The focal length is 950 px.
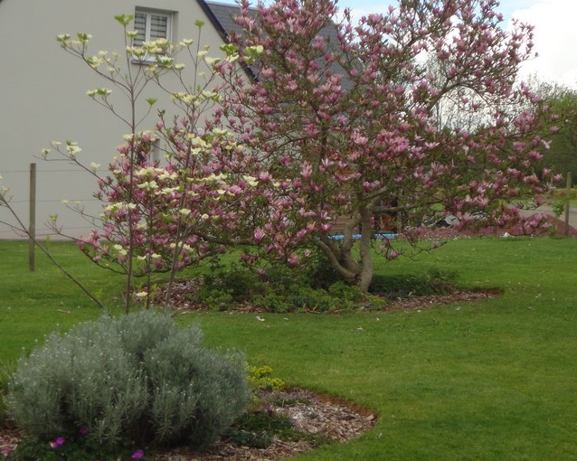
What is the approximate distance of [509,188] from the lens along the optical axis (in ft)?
39.3

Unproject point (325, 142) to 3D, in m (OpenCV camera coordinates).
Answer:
(0.47, -1.14, 12.29)

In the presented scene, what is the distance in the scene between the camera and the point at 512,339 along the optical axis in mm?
10069

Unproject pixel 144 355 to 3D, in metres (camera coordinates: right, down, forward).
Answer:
(-0.90, 0.78, 5.96)

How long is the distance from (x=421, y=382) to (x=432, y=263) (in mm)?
9184

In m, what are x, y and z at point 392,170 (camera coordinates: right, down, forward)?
(1.30, -0.76, 11.93)

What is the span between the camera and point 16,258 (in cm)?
1772

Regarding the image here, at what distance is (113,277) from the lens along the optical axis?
14191 mm

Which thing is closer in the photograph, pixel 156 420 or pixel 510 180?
pixel 156 420

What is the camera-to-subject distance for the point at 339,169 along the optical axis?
452 inches

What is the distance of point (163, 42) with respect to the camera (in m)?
6.96

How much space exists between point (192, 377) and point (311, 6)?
7.10 m

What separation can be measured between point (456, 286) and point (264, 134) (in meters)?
3.79

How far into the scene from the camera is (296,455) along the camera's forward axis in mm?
6120

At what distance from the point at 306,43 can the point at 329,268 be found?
3193 millimetres

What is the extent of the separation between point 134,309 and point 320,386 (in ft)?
10.5

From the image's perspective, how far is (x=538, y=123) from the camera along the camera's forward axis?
12213mm

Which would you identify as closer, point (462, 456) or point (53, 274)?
point (462, 456)

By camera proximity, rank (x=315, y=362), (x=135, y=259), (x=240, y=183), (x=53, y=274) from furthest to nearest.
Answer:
(x=53, y=274)
(x=240, y=183)
(x=315, y=362)
(x=135, y=259)

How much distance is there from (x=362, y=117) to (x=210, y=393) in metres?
7.06

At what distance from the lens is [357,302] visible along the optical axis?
12293 mm

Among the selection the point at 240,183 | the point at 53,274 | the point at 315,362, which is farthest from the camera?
the point at 53,274

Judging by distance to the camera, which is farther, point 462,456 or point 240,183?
point 240,183
